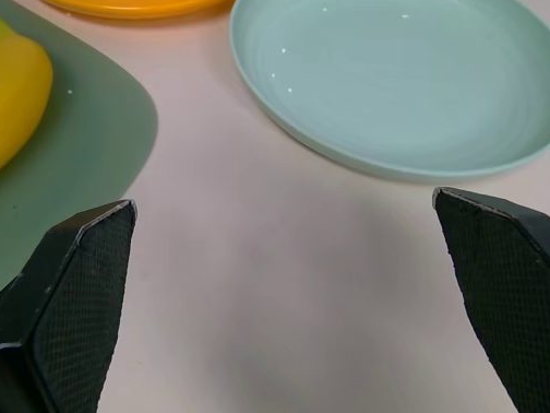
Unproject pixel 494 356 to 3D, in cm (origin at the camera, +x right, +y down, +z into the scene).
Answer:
(4.0, 2.7, 8.3)

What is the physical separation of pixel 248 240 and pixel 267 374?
0.06 m

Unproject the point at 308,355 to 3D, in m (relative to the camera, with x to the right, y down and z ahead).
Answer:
(0.012, 0.055, 0.163)

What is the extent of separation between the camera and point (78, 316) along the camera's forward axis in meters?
0.07

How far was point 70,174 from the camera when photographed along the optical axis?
195 millimetres

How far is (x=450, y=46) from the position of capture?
0.924 feet

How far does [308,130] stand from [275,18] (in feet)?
0.32

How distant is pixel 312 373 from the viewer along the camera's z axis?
159mm

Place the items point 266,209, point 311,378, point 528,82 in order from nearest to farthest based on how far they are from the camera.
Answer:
1. point 311,378
2. point 266,209
3. point 528,82

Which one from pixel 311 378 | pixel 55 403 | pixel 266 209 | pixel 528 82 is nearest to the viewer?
pixel 55 403

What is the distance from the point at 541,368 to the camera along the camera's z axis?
0.07 m

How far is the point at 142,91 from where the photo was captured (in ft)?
0.76

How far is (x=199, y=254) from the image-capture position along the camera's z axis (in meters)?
0.18

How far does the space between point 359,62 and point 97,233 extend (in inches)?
8.83

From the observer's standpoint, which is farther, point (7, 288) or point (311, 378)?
point (311, 378)

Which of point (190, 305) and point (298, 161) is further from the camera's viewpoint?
point (298, 161)

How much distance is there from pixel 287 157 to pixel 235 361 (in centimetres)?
10.2

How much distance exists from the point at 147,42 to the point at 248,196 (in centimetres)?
13.0

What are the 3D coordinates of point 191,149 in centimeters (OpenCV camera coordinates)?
(-4.2, -2.9, 21.5)

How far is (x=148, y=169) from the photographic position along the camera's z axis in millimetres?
205

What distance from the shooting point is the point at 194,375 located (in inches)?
6.11

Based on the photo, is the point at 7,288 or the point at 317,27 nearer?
the point at 7,288

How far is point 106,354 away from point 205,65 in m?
0.20
